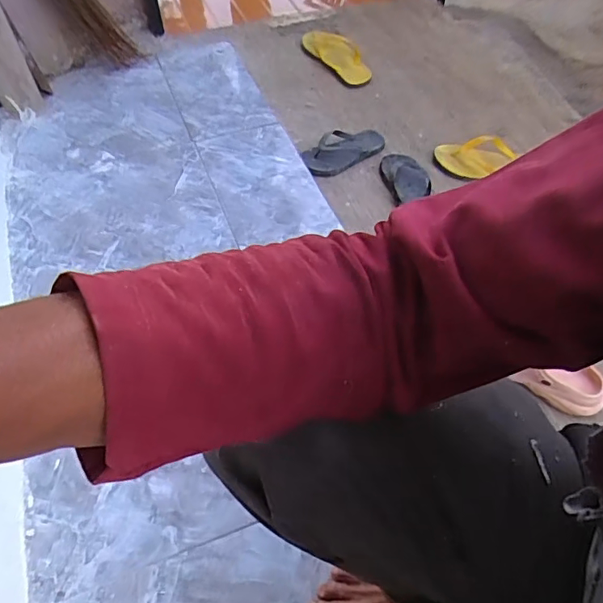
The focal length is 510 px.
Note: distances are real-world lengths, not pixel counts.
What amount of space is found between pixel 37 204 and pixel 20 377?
978 millimetres

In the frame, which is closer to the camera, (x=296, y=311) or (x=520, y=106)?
(x=296, y=311)

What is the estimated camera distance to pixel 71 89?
1.267m

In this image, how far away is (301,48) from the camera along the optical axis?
1.372 meters

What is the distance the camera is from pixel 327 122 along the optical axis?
123.1 centimetres

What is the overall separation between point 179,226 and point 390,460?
29.45 inches

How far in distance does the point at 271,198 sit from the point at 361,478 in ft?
2.537

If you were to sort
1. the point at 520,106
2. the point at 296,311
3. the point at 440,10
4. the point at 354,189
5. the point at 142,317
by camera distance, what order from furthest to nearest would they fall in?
the point at 440,10 → the point at 520,106 → the point at 354,189 → the point at 296,311 → the point at 142,317

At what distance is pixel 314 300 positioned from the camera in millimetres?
233

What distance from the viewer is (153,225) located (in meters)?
0.969

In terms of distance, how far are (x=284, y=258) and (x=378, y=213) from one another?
887 mm

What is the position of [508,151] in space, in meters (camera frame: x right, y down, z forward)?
(0.475, -0.345, 1.184)

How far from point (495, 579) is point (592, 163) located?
29.9cm

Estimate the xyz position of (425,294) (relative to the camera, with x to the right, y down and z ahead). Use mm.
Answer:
(59, -3, 243)

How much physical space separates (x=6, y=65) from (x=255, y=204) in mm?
623

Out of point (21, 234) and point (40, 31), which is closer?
point (21, 234)

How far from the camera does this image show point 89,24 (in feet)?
3.947

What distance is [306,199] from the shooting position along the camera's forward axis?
101.0 cm

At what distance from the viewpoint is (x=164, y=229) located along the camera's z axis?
96.7 centimetres

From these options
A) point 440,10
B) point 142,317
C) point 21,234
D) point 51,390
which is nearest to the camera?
point 51,390

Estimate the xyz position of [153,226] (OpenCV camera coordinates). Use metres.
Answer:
(-0.279, -0.141, 0.969)

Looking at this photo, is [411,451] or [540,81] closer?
[411,451]

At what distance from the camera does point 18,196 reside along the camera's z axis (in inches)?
40.55
